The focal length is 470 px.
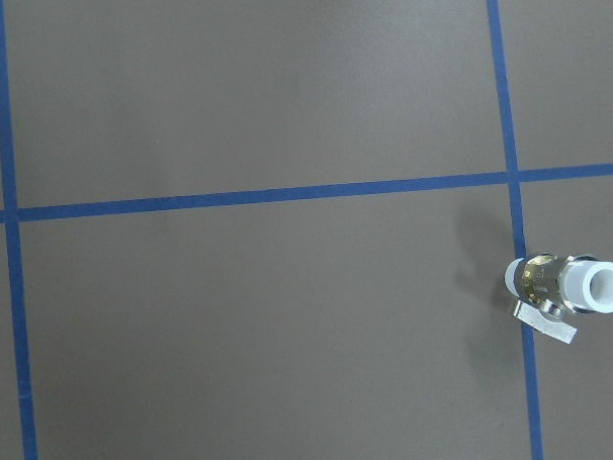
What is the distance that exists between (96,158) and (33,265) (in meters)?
0.095

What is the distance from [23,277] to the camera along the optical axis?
0.355 m

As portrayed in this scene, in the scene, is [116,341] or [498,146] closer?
[116,341]

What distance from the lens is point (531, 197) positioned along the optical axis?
0.396m

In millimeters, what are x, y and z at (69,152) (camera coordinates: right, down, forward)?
(-183, -60, 362)

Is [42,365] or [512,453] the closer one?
[42,365]

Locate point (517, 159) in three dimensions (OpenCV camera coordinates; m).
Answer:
(0.177, -0.059, 0.396)

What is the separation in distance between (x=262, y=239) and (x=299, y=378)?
0.115 m

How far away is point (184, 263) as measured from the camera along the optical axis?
1.204 feet

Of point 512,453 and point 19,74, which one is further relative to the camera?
point 512,453

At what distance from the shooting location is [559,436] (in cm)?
39.0

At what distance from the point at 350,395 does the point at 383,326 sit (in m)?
0.062

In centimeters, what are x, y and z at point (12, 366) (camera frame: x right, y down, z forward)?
(-22.3, 10.4, 35.2)

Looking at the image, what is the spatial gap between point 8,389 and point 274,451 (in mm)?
208

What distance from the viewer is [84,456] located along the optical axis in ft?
1.163

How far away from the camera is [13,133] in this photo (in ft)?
1.176

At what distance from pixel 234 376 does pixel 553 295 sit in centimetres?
24.2

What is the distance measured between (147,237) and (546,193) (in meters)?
0.330

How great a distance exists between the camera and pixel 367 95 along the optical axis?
0.386 m

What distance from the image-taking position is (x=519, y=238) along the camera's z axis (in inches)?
15.48

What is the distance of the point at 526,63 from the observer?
1.310 feet
